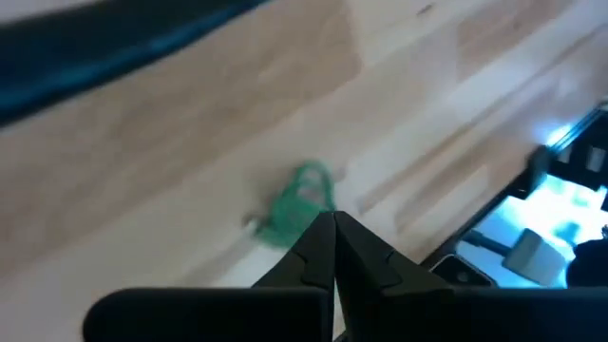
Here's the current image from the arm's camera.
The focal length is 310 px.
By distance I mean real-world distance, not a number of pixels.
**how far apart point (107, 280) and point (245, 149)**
8.6 cm

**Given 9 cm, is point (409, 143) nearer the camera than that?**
no

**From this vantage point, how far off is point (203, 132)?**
13.6 cm

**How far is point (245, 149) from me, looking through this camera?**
15.0 cm

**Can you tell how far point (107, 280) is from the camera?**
13.8 cm

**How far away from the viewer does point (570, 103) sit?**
34.5 cm

